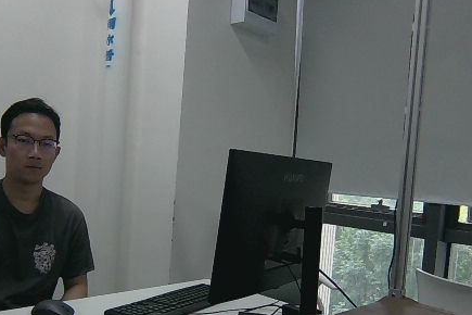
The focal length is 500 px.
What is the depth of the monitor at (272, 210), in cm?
114.4
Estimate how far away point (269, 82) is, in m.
2.734
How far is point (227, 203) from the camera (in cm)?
98.1
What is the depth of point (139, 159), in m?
2.452
